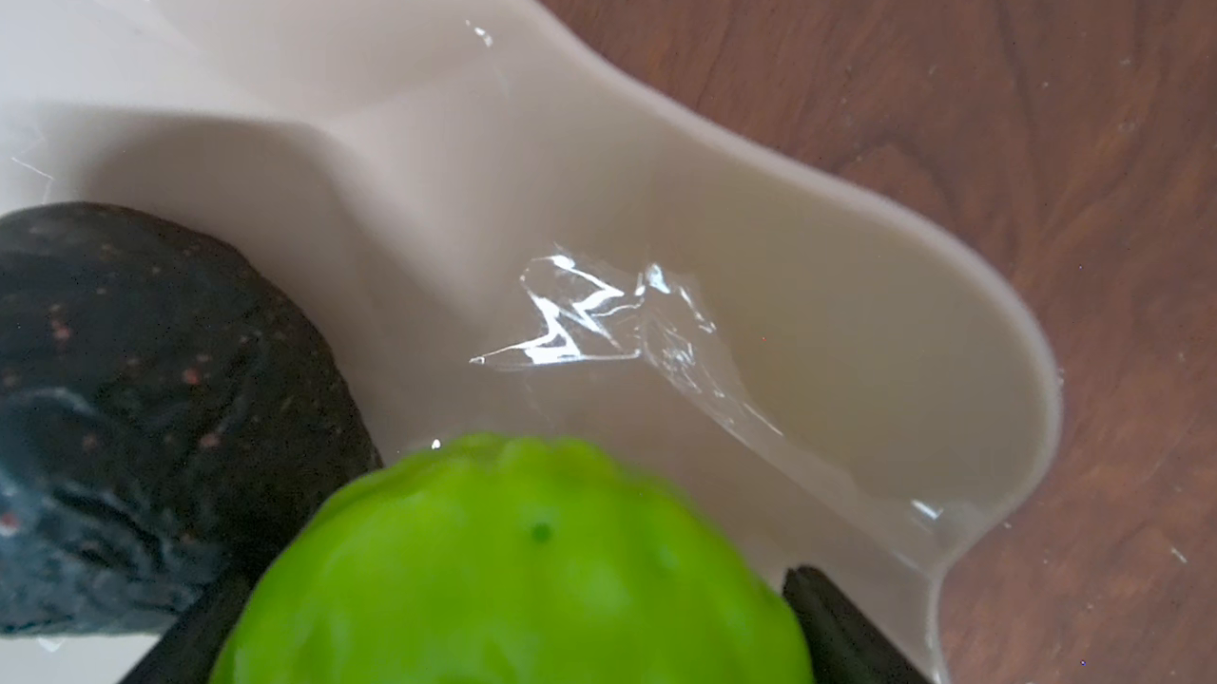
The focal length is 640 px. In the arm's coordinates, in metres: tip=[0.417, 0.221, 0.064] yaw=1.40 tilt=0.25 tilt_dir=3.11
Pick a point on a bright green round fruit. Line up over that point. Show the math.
Bright green round fruit: at (509, 672)
Spot straight below the gripper: (540, 435)
Gap right in the image ≈ -0.001 m
Gap up in the image ≈ 0.019 m, ignoring height (the point only appears below the landing spot because of the viewpoint)
Image right, in the arm's axes = (cos(yaw), sin(yaw)) = (cos(1.40), sin(1.40)) = (0.170, 0.985)
Image up, in the arm's axes = (-sin(yaw), cos(yaw)) = (-0.985, 0.170)
Move = gap right · image right + gap up · image up = -0.001 · (0.170, 0.985) + 0.019 · (-0.985, 0.170) = (-0.019, 0.002) m
New position = tip + move = (0.417, 0.221) + (-0.019, 0.002) = (0.398, 0.223) m
Length of the move = √((-0.019)² + 0.002²) = 0.019 m
Already lined up (within 0.02 m)? 0.019 < 0.02, so yes
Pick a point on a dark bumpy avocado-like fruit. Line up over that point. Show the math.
Dark bumpy avocado-like fruit: at (86, 415)
Spot straight below the gripper: (540, 435)
Gap right in the image ≈ -0.057 m
Gap up in the image ≈ 0.032 m
Image right, in the arm's axes = (cos(yaw), sin(yaw)) = (cos(1.40), sin(1.40)) = (0.170, 0.985)
Image up, in the arm's axes = (-sin(yaw), cos(yaw)) = (-0.985, 0.170)
Move = gap right · image right + gap up · image up = -0.057 · (0.170, 0.985) + 0.032 · (-0.985, 0.170) = (-0.041, -0.051) m
New position = tip + move = (0.417, 0.221) + (-0.041, -0.051) = (0.376, 0.170) m
Length of the move = √((-0.041)² + (-0.051)²) = 0.065 m
Already lined up (within 0.02 m)? 0.065 ≥ 0.02, so no
